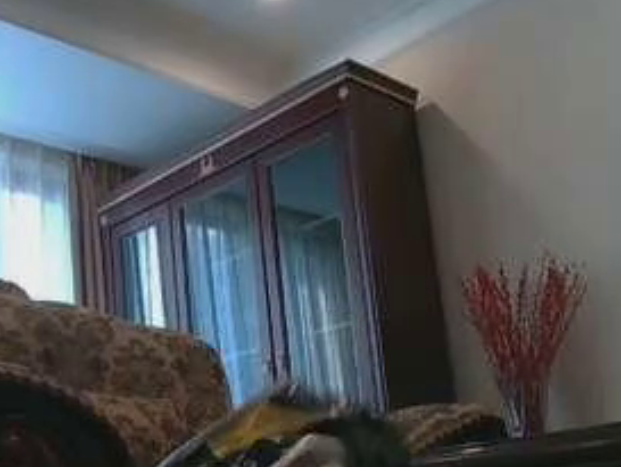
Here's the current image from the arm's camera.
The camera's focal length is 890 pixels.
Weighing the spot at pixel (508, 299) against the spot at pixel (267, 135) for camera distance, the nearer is the spot at pixel (508, 299).
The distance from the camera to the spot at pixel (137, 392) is 6.0 ft.
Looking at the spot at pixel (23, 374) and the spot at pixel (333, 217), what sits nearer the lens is the spot at pixel (23, 374).
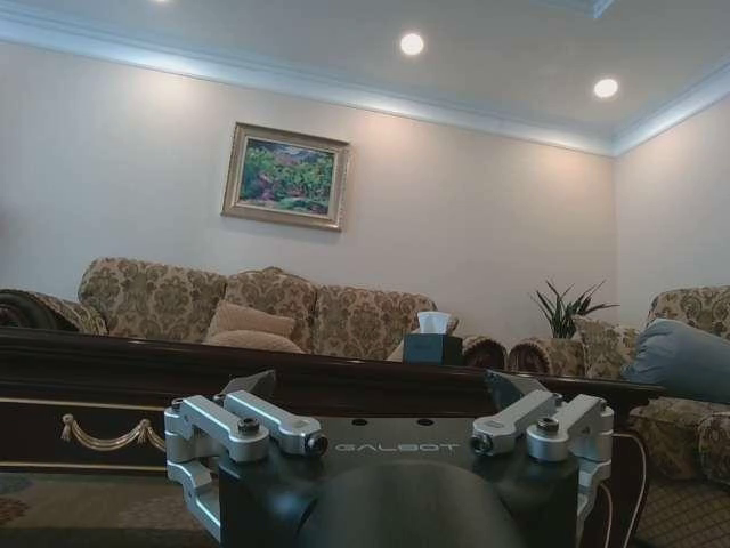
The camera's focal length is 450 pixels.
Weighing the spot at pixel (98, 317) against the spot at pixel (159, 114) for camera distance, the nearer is the spot at pixel (98, 317).
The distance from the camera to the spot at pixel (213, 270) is 9.2 ft.
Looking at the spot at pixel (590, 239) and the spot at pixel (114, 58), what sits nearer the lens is the spot at pixel (114, 58).
